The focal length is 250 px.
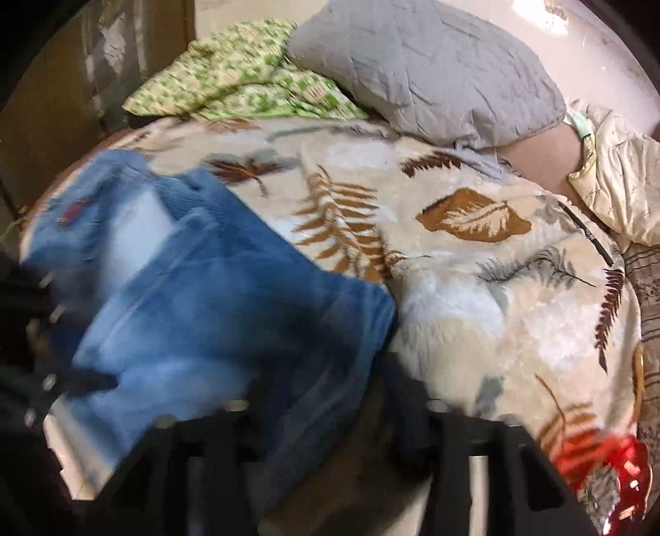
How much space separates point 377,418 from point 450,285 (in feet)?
0.252

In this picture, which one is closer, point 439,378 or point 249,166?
point 439,378

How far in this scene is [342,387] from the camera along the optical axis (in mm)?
117

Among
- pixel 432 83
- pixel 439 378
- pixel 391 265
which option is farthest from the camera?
pixel 432 83

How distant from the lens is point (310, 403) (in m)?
0.111

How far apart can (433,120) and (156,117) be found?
0.674 m

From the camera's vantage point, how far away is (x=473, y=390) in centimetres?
10.0

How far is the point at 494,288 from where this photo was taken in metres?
0.129

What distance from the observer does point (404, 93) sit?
0.296m

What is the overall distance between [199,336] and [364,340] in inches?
3.46

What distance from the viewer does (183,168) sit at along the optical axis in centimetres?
28.4

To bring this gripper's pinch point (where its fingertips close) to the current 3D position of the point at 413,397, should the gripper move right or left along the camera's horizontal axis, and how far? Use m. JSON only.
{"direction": "right", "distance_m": 0.027}

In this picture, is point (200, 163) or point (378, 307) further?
point (200, 163)

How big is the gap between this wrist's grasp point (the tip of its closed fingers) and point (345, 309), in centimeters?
2.7

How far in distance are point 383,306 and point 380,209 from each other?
140 mm

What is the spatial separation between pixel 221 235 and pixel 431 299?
0.453 feet

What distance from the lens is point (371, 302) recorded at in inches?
5.30

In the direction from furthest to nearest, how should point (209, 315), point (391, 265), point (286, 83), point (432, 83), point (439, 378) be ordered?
point (286, 83) > point (432, 83) > point (391, 265) > point (209, 315) > point (439, 378)

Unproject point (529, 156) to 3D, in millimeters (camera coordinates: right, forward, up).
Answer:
(388, 337, 266)

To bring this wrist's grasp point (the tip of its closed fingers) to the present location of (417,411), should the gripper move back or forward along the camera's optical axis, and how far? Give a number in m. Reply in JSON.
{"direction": "back", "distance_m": 0.056}

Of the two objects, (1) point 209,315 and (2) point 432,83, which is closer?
(1) point 209,315

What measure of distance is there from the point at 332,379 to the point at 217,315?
0.226 ft

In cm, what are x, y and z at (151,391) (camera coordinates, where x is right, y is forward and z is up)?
(-9.5, 9.9, -5.3)

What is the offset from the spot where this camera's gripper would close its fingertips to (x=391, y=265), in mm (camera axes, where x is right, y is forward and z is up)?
(40, 50, 54)

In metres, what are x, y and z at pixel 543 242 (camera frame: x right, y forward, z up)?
(0.255, 0.227, 0.058)

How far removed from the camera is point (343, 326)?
0.422 feet

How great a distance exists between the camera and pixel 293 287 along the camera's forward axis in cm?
13.4
